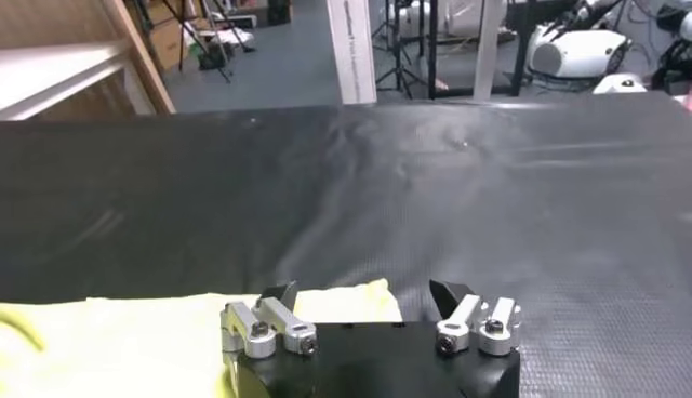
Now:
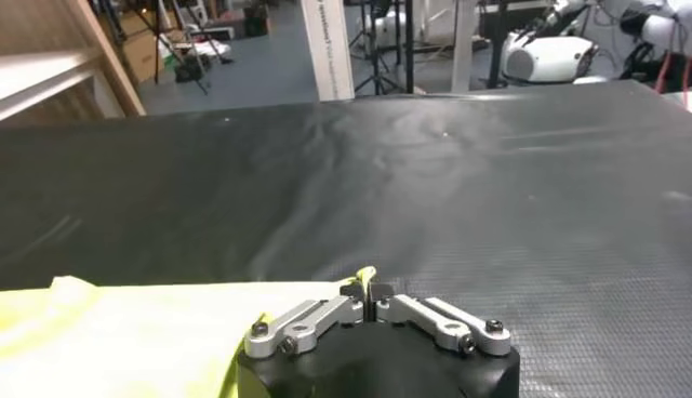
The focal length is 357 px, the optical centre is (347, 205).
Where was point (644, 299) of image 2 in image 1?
[651, 320]
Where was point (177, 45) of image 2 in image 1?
[201, 33]
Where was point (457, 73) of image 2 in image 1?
[481, 73]
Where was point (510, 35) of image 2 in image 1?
[539, 28]
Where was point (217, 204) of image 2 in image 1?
[245, 206]
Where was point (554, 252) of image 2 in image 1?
[565, 269]
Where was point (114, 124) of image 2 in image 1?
[146, 122]
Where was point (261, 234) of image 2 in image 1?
[285, 237]
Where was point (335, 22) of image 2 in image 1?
[359, 18]
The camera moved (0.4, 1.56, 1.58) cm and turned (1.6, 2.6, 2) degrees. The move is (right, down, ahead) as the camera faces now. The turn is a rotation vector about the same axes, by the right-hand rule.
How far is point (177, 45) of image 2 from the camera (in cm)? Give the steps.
In image 1: (201, 33)
Lens distortion: small
With the camera's turn undone = (201, 33) rotated by (-1.6, -2.6, -2) degrees = (178, 47)
Disparity in y = 47 − 45 = 2 px, too small to triangulate
Depth by eye ≈ 390.9 cm
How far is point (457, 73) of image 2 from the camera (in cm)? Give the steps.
In image 1: (481, 73)
Lens distortion: small
With the camera's turn undone = (481, 73) rotated by (-1.6, -2.6, -2) degrees = (457, 82)
Disparity in y = 82 − 73 = 9 px, too small to triangulate
Depth by eye ≈ 131.4 cm
